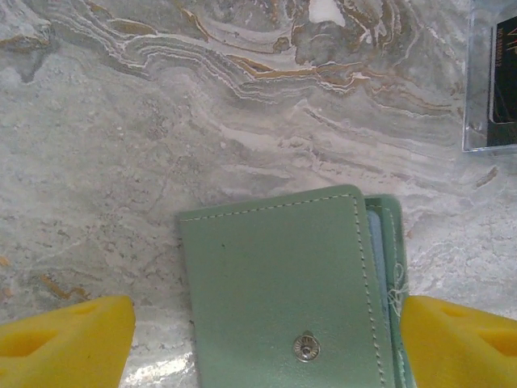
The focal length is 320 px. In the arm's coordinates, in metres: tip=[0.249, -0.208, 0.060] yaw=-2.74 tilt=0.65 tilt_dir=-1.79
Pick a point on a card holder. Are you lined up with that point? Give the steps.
Card holder: pixel (283, 274)
Where the gripper would land if lowered vertically: (245, 299)
Offset right in the picture ≈ 0.011 m
Offset up in the picture ≈ 0.010 m
Picture right, in the arm's axes = (cos(yaw), sin(yaw)) = (cos(-2.74), sin(-2.74)) = (-0.920, -0.391)
Picture up, in the arm's axes = (-sin(yaw), cos(yaw)) = (0.391, -0.920)
Move = offset right · picture right + offset up · picture up = 0.011 · (-0.920, -0.391) + 0.010 · (0.391, -0.920) = (-0.006, -0.014) m
Target = tip + move = (0.249, -0.208) + (-0.006, -0.014) = (0.243, -0.222) m
Length of the move = √((-0.006)² + (-0.014)²) = 0.015 m
Lined up (within 0.02 m)? 0.015 < 0.02, so yes
